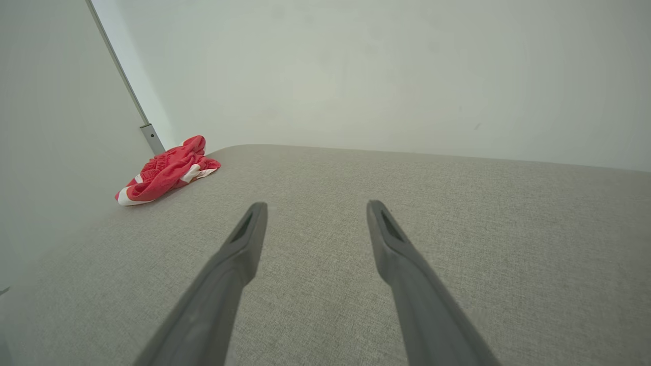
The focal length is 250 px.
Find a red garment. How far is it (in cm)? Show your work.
Position in the image: (181, 165)
Edge pixels: (116, 199), (204, 153)
Apparent size = √((204 - 116)² + (199 - 153)²) = 99 px
Actual size ≈ 17.3 cm
Distance = focal length · actual size / apparent size = 250 · 17.3 / 99 = 43.7 cm
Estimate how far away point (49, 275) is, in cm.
30.6
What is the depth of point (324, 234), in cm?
24.8
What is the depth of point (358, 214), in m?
0.264
